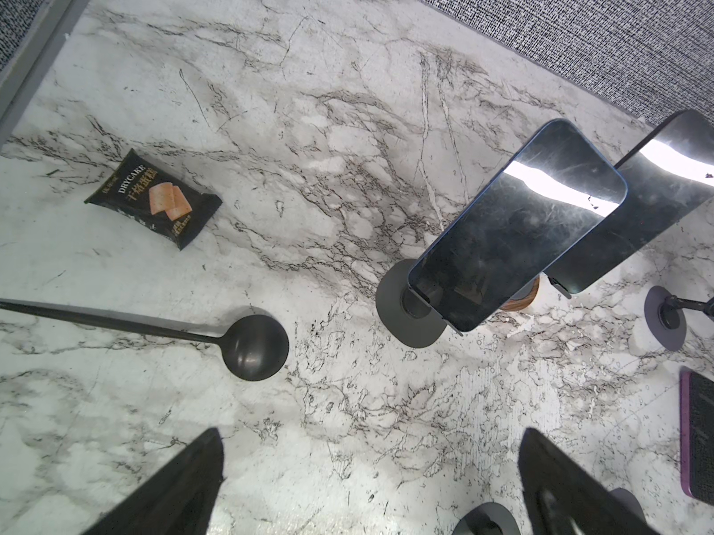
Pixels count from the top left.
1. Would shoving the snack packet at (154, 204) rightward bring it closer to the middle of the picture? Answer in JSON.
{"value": "yes"}
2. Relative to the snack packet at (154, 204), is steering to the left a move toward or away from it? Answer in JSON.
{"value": "toward"}
